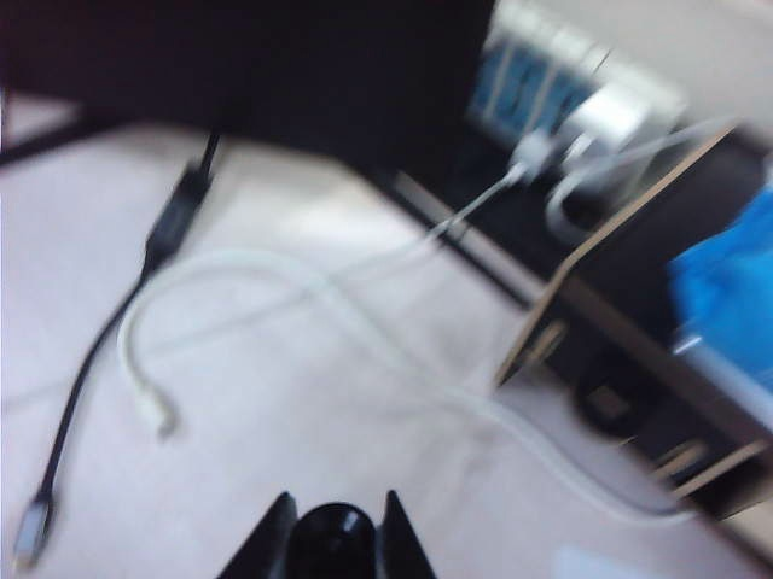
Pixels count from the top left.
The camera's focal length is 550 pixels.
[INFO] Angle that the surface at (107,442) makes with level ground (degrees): 0°
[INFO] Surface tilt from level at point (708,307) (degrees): 88°
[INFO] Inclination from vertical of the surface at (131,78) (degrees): 2°
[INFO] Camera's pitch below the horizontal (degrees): 53°
